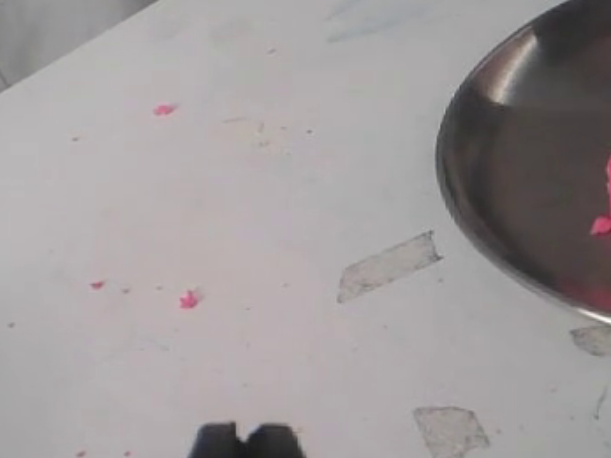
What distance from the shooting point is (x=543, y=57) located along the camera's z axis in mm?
464

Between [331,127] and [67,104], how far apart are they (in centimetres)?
21.0

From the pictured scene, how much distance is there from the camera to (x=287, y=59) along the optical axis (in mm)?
549

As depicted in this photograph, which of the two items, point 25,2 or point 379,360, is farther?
point 25,2

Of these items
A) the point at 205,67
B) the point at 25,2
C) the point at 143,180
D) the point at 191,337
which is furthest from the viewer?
the point at 25,2

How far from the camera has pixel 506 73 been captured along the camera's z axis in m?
0.46

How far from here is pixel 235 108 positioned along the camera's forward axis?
523 mm

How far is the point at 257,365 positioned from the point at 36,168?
0.812 ft

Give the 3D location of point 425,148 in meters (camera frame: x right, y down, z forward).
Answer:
(0.060, -0.040, 0.446)

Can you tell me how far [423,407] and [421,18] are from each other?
29.0 cm

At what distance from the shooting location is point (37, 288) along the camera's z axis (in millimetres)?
440

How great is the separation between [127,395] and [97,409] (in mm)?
14

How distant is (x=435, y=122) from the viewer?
460mm

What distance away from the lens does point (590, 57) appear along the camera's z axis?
0.46 metres

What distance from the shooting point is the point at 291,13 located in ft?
1.95

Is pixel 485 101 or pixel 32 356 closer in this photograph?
pixel 32 356

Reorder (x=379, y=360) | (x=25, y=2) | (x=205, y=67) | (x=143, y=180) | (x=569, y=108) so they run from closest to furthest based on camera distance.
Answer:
(x=379, y=360) < (x=569, y=108) < (x=143, y=180) < (x=205, y=67) < (x=25, y=2)

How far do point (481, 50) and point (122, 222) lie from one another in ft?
0.72

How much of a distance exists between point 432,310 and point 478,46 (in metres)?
0.20

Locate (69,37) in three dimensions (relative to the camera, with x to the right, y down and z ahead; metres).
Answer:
(-0.189, -0.153, 0.687)

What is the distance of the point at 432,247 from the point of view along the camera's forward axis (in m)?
0.39

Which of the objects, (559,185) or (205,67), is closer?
(559,185)

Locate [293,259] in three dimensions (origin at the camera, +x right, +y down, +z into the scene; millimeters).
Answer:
(-6, 14, 407)
